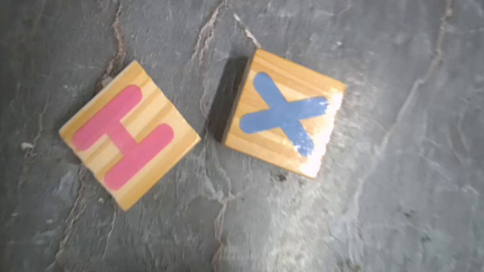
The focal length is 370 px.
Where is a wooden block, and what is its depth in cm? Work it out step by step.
Position in the image: (287, 105)
Edge pixels: (267, 161), (302, 67)
Apparent size = √((302 − 267)² + (161 − 67)²) = 100 px
Real size ≈ 2.9 cm
Distance = focal length × real size ÷ apparent size = 370 × 2.9 ÷ 100 = 10.7 cm
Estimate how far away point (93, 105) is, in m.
0.11
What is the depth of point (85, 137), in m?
0.11
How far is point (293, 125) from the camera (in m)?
0.11
